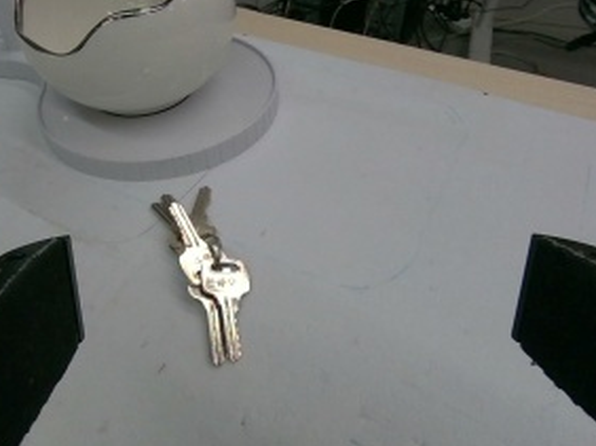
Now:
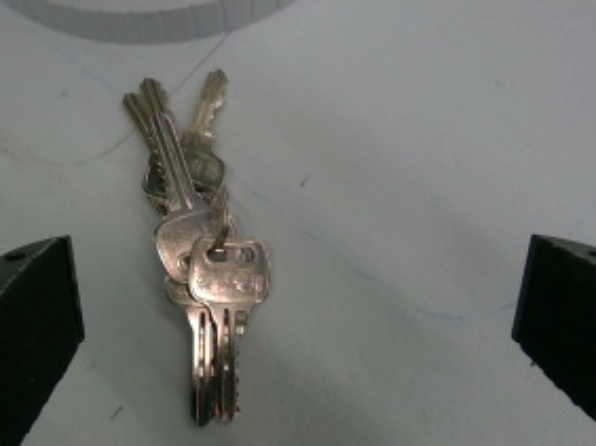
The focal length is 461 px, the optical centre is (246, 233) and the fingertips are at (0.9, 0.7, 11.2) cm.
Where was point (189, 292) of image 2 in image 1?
[202, 291]
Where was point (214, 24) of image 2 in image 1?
[200, 165]
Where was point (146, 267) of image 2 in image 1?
[173, 286]
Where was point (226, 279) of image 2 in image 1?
[223, 280]
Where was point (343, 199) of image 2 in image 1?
[288, 238]
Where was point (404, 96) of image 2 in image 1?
[314, 185]
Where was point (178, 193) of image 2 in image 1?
[190, 240]
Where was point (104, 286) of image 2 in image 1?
[147, 301]
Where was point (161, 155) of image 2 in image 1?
[177, 222]
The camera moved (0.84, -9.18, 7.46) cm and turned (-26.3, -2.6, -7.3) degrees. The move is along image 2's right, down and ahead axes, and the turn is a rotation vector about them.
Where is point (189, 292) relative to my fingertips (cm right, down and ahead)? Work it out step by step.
Match in image 1: (202, 291)
Lens distortion: small
Without the rotation = (202, 291) rotated by (26.3, 2.6, 7.3) degrees = (228, 69)
Disparity in y = 69 − 292 = -223 px
Pixels from centre = 69 − 233 = -164 px
Depth = (focal length × move down − pixels from centre × move ahead) / disparity = (461 × (-9.18) − (-164) × 7.46) / (-223) = (-4231.98 − (-1223.44)) / (-223) = -3008.54 / (-223) = 13.5 cm
Right of the camera = (x − centre x) × depth / focal length = (189 − 246) × 13.5 / 461 = -1.7 cm
Down from the camera = (y − centre y) × depth / focal length = (292 − 233) × 13.5 / 461 = 1.7 cm
Offset = (right, down, depth) − fingertips = (-1.7, 1.7, 13.5) − (0.9, 0.7, 11.2) = (-2.6, 1.0, 2.3) cm
Would closing now pinch that exact spot? no
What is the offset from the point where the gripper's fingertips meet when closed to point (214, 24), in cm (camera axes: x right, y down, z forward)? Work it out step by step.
Match in image 1: (200, 165)
Lens distortion: small
Without the rotation = (200, 165) rotated by (26.3, 2.6, 7.3) degrees = (240, -90)
Disparity in y = -90 − 24 = -114 px
Pixels from centre = -90 − 233 = -323 px
Depth = (focal length × move down − pixels from centre × move ahead) / disparity = (461 × (-9.18) − (-323) × 7.46) / (-114) = (-4231.98 − (-2409.58)) / (-114) = -1822.4 / (-114) = 16.0 cm
Right of the camera = (x − centre x) × depth / focal length = (214 − 246) × 16.0 / 461 = -1.1 cm
Down from the camera = (y − centre y) × depth / focal length = (24 − 233) × 16.0 / 461 = -7.3 cm
Offset = (right, down, depth) − fingertips = (-1.1, -7.3, 16.0) − (0.9, 0.7, 11.2) = (-2.0, -8.0, 4.8) cm
Would closing now pinch that exact spot? no
